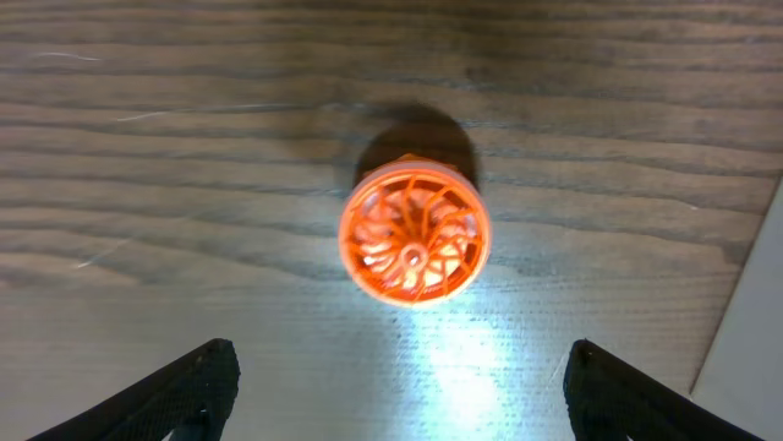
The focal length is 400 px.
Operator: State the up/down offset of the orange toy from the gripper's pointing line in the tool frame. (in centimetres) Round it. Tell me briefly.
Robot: Looks like 1 cm up.
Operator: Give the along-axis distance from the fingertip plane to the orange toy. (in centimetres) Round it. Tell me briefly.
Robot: Roughly 4 cm.
